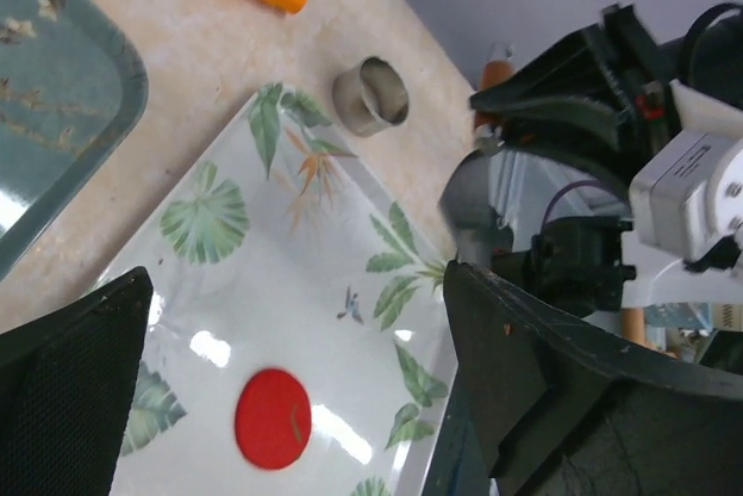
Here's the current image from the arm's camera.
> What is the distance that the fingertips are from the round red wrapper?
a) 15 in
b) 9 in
b
